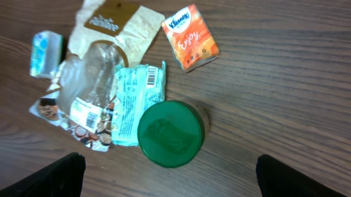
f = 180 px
How far away is the green-lidded jar located at [171, 133] from the hand's fingertips? Use cm.

8

